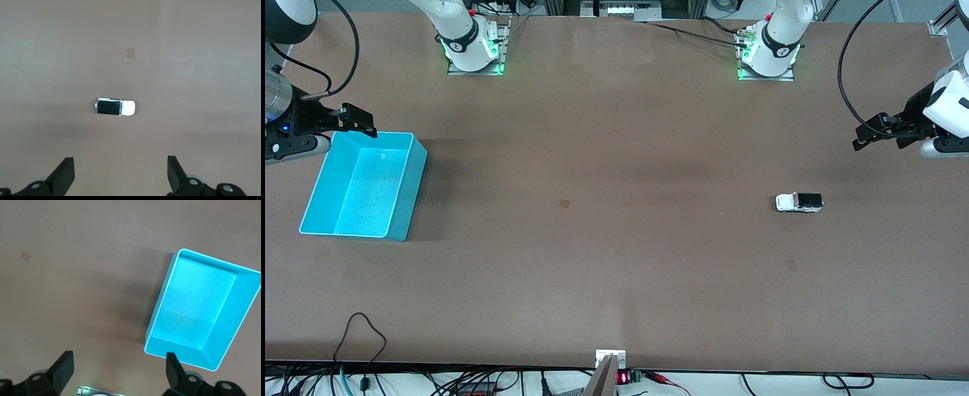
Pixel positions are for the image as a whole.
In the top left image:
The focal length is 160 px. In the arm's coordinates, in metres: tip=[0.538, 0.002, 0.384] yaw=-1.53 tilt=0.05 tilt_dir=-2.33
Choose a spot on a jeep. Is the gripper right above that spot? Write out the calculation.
Jeep: at (115, 108)
Where the gripper would land: (124, 104)
Gap right in the image ≈ -0.029 m
Gap up in the image ≈ -0.008 m
Image right, in the arm's axes = (cos(yaw), sin(yaw)) = (cos(-1.53), sin(-1.53)) = (0.041, -0.999)
Image up, in the arm's axes = (-sin(yaw), cos(yaw)) = (0.999, 0.041)
Move = gap right × image right + gap up × image up = -0.029 × (0.041, -0.999) + (-0.008) × (0.999, 0.041) = (-0.009, 0.029) m
New position = tip + move = (0.538, 0.002) + (-0.009, 0.029) = (0.529, 0.031) m
Length of the move = √((-0.009)² + 0.029²) = 0.030 m
Lined up (within 0.02 m)? 0.030 ≥ 0.02, so no
